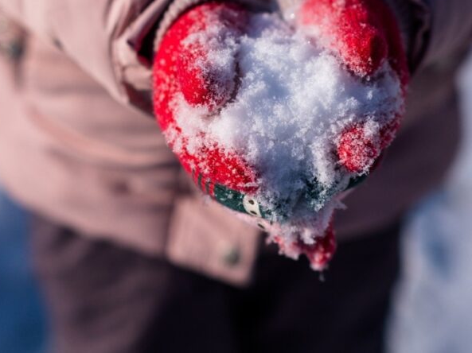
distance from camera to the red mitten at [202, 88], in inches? Roughly 20.6 inches
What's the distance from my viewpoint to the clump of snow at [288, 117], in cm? Roughly 53.2 centimetres
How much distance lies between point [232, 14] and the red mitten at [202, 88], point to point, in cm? Roughly 7.1 centimetres
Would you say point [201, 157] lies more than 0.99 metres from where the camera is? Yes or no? No
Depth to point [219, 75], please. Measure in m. Roughly 0.528 metres
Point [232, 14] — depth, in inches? Roughly 22.5 inches
